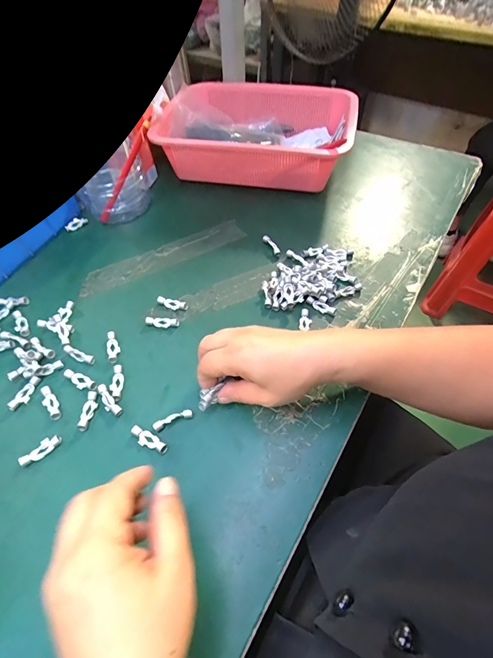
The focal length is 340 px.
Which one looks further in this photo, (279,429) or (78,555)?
(279,429)

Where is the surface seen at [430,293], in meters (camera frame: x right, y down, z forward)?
(0.701, -0.137, 1.294)

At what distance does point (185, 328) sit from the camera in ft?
1.271

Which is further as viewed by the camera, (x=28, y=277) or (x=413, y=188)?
(x=413, y=188)

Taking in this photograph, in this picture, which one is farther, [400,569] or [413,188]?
[413,188]

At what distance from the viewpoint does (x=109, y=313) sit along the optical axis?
0.405 meters

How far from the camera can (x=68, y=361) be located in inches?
14.32

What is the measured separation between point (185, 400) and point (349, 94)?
21.04 inches

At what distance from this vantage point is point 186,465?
29.7 cm

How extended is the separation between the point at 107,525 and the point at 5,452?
19.2 centimetres

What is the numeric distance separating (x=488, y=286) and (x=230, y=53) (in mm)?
1077

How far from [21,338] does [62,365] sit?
0.217 feet

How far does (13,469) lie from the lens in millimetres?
299

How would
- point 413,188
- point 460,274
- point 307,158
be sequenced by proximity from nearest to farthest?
point 307,158
point 413,188
point 460,274

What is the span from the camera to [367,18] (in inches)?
24.48

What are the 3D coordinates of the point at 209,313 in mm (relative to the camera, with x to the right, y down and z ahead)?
(-43, -18, 399)

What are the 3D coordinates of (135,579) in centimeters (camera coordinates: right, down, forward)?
(-5.6, 12.6, 17.1)

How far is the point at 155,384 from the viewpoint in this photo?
1.136ft

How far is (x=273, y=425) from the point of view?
317 millimetres

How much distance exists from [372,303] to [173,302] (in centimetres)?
23.5

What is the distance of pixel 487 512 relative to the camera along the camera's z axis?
0.525ft

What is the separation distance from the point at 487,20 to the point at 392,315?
1013mm

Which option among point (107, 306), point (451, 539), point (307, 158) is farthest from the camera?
point (307, 158)
